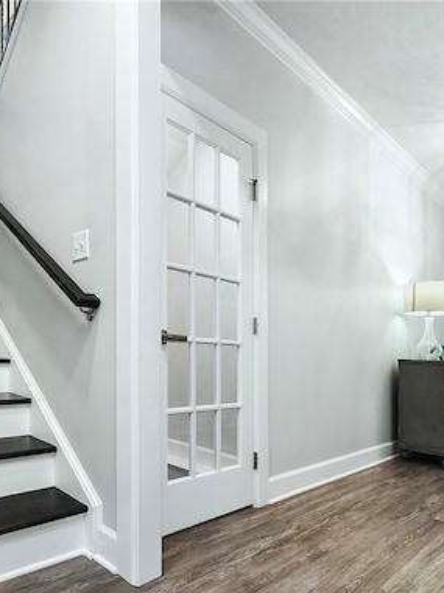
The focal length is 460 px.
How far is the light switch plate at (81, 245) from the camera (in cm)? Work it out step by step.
Endpoints: (81, 230), (81, 261)
Real size: about 13.1 cm
Size in pixels = 261 - 230 = 31 px
Depth = focal length * real size / size in pixels = 460 * 13.1 / 31 = 194.4 cm
